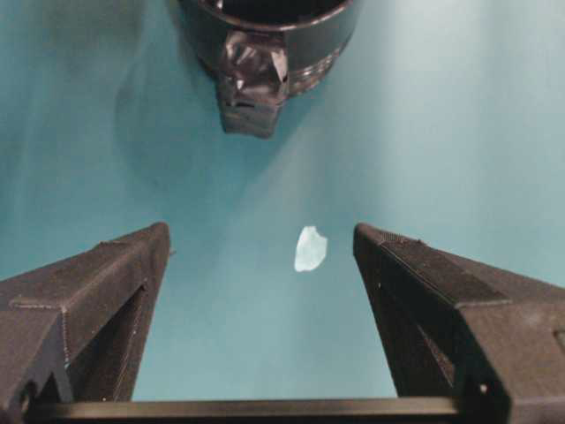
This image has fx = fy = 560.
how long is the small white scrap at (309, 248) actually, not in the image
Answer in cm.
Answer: 1.9 cm.
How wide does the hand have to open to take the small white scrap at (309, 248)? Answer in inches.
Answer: 0.5 in.
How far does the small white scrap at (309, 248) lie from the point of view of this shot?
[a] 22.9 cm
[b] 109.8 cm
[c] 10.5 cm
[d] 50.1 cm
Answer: a
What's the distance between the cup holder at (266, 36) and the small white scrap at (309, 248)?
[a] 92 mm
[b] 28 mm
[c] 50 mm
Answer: a
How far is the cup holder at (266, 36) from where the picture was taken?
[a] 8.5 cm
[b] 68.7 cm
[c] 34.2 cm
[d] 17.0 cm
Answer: d
